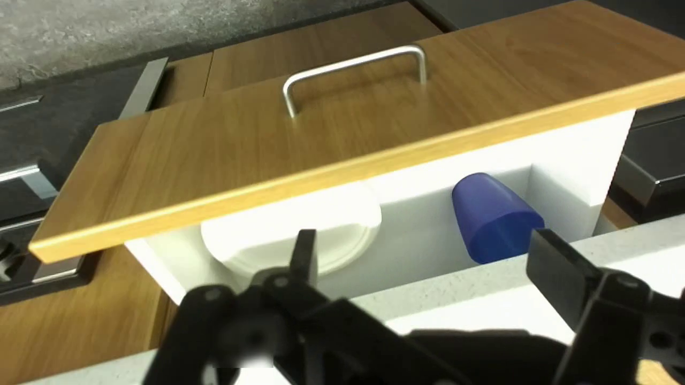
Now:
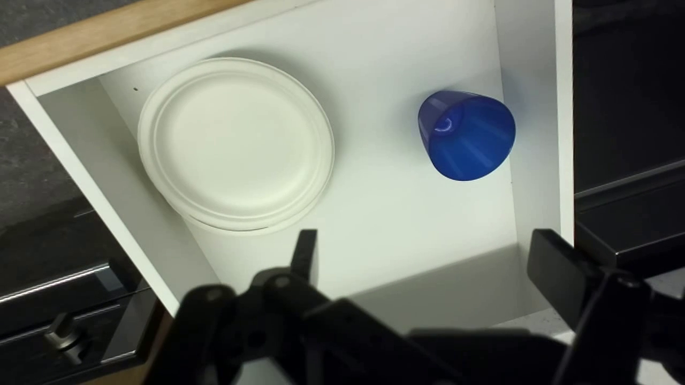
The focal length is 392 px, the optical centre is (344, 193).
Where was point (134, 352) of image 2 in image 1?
[74, 271]
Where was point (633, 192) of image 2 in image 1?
[674, 114]
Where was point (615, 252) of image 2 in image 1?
[656, 181]
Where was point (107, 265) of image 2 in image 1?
[36, 168]
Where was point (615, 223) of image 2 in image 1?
[654, 148]
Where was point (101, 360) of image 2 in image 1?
[34, 279]
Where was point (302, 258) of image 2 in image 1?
on the gripper
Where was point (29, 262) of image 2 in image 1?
out of view
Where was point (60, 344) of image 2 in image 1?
out of view
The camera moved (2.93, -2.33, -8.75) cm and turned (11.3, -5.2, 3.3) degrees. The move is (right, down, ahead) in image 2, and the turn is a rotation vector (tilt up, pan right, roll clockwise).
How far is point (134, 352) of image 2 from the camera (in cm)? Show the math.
In image 1: (74, 271)
Lens distortion: small
With the camera's turn undone = (74, 271) rotated by (-11.3, 5.2, -3.3) degrees = (116, 364)
Parallax in x = 116 - 134 = -18 px
Pixels from centre = 116 - 344 = -228 px
Depth = (focal length · move right - pixels from centre · move ahead) / parallax = (392 · 2.93 - (-228) · (-8.75)) / (-18) = (1148.56 - 1995) / (-18) = -846.44 / (-18) = 47.0 cm
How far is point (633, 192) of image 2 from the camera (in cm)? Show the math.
In image 1: (674, 114)
Lens distortion: small
With the camera's turn undone = (674, 114) rotated by (-11.3, 5.2, -3.3) degrees = (727, 168)
Parallax in x = 727 - 633 = 94 px
Pixels from centre = 727 - 344 = 383 px
Depth = (focal length · move right - pixels from centre · move ahead) / parallax = (392 · 2.93 - 383 · (-8.75)) / 94 = (1148.56 - (-3351.25)) / 94 = 4499.81 / 94 = 47.9 cm
